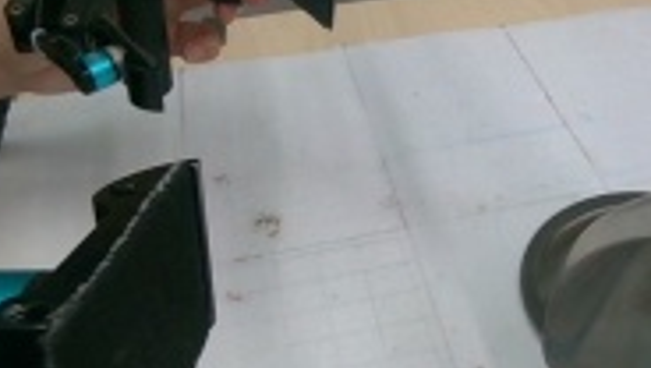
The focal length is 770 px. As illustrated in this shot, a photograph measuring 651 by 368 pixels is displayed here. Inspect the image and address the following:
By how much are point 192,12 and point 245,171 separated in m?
0.112

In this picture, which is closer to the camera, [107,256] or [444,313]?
[107,256]

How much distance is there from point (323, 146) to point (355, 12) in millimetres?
202

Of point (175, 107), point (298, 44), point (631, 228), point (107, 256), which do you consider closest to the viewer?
point (107, 256)

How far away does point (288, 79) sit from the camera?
0.566m

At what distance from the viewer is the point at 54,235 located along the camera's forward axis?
46.9 cm

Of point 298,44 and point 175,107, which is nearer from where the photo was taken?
point 175,107

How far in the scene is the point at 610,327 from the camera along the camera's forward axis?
0.371 metres

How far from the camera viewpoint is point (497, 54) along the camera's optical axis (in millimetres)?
567

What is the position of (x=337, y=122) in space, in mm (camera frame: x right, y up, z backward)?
(10, 42, -524)

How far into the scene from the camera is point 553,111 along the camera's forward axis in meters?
0.512

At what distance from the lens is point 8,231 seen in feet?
1.556

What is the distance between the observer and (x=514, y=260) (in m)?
0.418

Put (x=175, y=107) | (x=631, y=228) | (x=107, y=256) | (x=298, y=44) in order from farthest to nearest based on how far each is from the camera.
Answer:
(x=298, y=44) → (x=175, y=107) → (x=631, y=228) → (x=107, y=256)

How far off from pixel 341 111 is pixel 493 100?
0.348 feet

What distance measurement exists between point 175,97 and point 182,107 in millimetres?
15

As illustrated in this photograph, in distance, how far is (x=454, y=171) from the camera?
0.477 m

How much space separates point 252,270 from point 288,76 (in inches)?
7.34

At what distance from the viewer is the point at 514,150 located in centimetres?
48.7

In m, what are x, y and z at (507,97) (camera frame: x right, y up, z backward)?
(0.128, 0.061, -0.527)

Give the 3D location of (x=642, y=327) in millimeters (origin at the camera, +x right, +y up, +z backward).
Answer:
(157, -71, -366)

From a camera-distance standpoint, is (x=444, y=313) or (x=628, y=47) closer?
(x=444, y=313)

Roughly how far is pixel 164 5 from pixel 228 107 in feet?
0.451
